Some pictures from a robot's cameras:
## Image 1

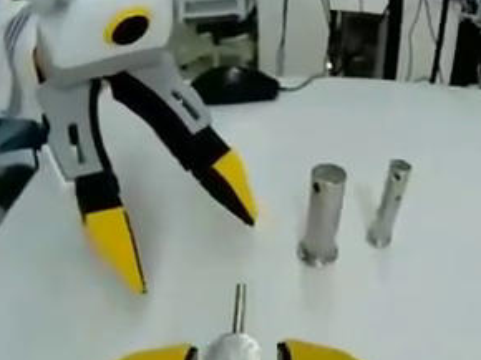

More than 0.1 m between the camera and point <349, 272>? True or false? true
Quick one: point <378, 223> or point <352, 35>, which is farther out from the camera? Farther: point <352, 35>
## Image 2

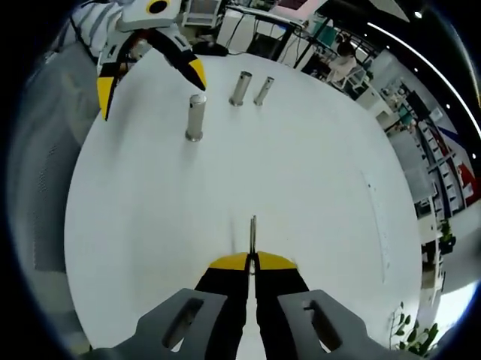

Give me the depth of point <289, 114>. 0.303 m.
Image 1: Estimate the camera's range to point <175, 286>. The depth is 0.205 m.
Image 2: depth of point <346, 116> The camera is 0.439 m from point <346, 116>.
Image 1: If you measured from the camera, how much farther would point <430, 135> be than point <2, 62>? Around 0.139 m, I think.
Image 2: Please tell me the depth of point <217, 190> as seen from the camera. About 0.186 m from the camera.
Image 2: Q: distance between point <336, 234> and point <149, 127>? It comes to 0.326 m.
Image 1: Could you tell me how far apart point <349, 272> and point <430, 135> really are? It comes to 0.222 m.
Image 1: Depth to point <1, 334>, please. 0.168 m, roughly.
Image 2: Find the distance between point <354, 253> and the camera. It's 0.217 m away.
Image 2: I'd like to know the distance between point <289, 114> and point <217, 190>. That's roughly 0.226 m.
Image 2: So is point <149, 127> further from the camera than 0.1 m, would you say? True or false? true
